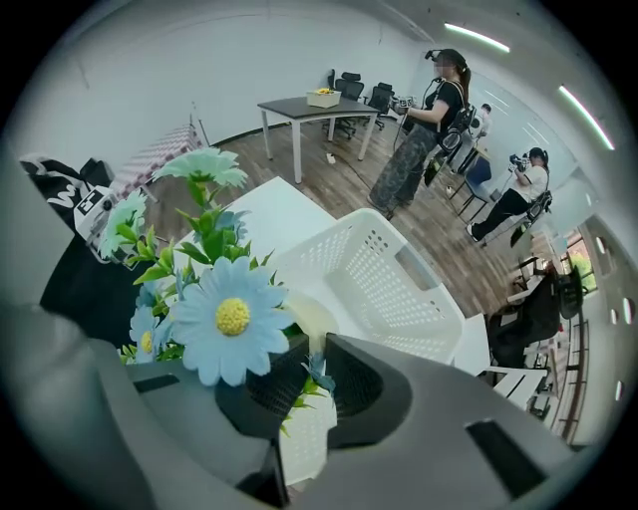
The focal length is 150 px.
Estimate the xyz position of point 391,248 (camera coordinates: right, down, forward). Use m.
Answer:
(0.118, -0.020, 0.235)

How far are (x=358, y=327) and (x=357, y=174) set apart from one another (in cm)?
199.4

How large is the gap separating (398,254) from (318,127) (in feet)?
11.205

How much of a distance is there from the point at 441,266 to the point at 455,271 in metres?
0.229

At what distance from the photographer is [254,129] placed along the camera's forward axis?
2.171 meters

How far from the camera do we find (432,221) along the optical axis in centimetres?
163.1

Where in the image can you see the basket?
[399, 290]

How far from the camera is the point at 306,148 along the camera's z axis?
200.9cm

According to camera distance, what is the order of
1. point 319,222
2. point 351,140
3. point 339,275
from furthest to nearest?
point 351,140 > point 319,222 > point 339,275

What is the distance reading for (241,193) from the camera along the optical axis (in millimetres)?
1539

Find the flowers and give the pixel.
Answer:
(231, 318)

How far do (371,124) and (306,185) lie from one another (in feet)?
3.940

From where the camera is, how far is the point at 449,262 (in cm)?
141.1

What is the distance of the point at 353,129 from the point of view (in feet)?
7.765

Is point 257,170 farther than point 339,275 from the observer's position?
Yes

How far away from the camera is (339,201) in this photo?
158.0 centimetres

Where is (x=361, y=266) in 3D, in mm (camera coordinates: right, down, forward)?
(93, 14, 331)

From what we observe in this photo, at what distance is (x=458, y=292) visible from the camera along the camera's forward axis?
1.275 metres

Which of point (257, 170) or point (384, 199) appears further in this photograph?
point (257, 170)
